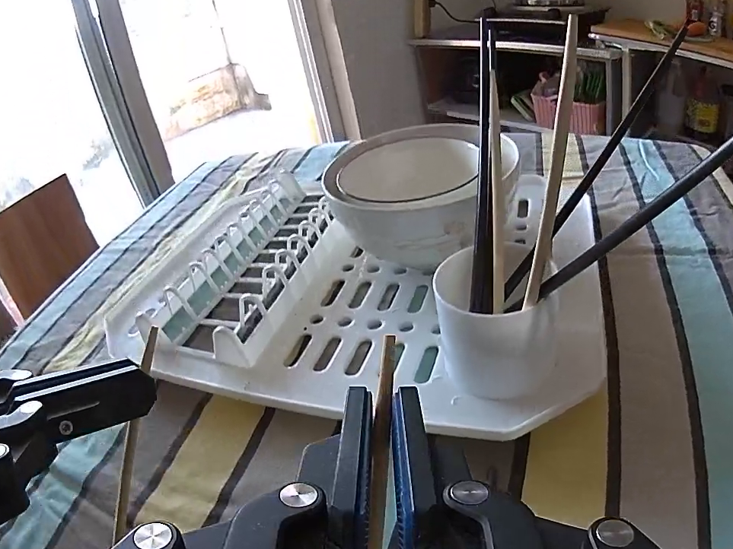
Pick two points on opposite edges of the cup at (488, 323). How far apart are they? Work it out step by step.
Physical span ~ 6.0 cm
Opposite edges: (438, 323), (554, 323)
Apparent span = 554 - 438 = 116 px
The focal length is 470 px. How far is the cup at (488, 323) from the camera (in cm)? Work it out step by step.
Depth = focal length * physical span / apparent span = 470 * 6.0 / 116 = 24.3 cm
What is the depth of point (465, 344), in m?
0.24
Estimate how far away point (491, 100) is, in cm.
26.2
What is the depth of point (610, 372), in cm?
25.9
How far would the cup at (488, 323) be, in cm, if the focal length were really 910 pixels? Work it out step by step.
Depth = focal length * physical span / apparent span = 910 * 6.0 / 116 = 47.1 cm
